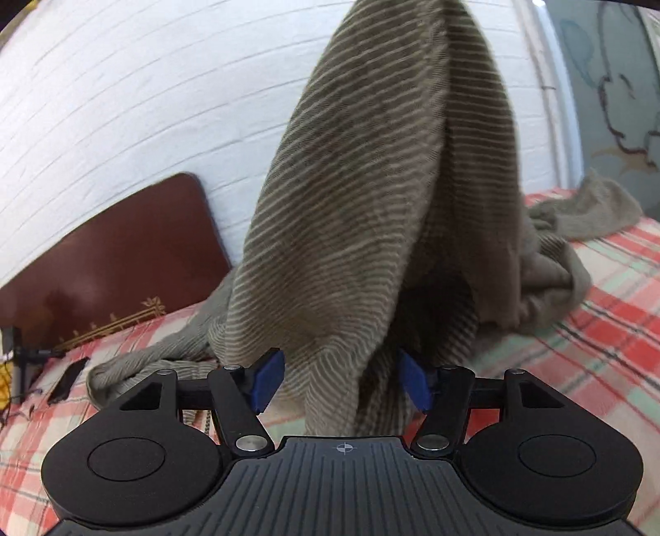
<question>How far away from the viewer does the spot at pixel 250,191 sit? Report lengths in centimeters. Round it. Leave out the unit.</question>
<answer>52</answer>
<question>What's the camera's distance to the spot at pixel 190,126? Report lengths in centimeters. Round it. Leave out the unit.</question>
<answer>46</answer>
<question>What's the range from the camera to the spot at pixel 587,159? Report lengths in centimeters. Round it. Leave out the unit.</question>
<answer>58</answer>
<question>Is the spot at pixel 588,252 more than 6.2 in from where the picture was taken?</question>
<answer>Yep.</answer>
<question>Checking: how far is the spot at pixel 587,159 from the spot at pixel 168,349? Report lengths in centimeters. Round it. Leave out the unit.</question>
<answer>99</answer>
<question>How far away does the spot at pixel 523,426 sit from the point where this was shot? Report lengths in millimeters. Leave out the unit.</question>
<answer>59</answer>
